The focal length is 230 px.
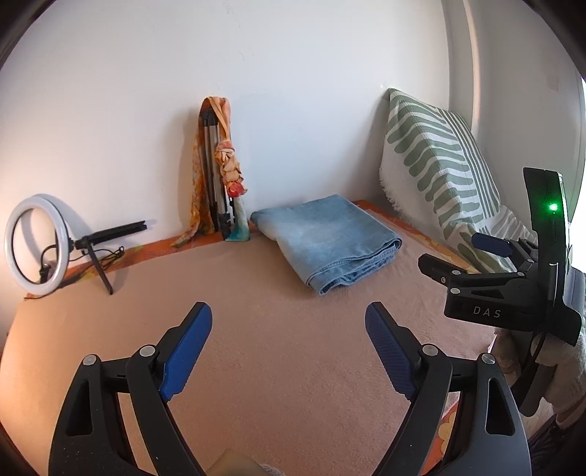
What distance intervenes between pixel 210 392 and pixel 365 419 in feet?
0.59

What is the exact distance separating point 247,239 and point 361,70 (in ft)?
1.79

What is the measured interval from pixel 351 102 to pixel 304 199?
301mm

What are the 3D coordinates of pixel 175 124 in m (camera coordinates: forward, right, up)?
(0.378, -0.237, 0.244)

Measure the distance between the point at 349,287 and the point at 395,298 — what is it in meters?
0.08

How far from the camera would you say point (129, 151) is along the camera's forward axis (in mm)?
355

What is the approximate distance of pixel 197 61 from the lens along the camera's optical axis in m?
0.32

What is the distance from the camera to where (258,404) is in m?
0.20

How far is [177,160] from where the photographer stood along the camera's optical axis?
0.42 meters

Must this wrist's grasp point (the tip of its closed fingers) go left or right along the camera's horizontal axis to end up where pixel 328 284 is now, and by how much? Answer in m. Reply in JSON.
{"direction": "right", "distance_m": 0.058}

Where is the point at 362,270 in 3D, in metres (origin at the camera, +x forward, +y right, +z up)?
(0.368, 0.121, -0.046)

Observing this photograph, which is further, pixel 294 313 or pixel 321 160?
pixel 321 160

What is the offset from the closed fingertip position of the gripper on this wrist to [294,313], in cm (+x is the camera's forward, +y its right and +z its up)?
(18.4, 0.6, -6.6)

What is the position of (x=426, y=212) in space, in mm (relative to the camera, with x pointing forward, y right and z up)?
(554, 384, 86)

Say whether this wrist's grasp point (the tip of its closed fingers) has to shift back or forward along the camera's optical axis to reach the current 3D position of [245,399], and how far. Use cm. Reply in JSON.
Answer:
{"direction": "forward", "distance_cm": 7.3}

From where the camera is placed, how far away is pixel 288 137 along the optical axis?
0.49 m

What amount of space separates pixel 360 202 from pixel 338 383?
552 mm

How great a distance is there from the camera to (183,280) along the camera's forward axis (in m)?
0.37

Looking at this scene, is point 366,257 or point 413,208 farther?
point 413,208

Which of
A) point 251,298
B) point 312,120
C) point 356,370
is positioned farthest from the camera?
point 312,120

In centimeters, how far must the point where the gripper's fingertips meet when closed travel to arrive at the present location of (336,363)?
17.5

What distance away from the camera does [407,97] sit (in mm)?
514

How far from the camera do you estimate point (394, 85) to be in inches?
20.53

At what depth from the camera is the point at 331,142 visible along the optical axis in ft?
1.80

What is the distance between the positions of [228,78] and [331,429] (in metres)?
0.60

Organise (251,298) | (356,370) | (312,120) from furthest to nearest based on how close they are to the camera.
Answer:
(312,120) → (251,298) → (356,370)
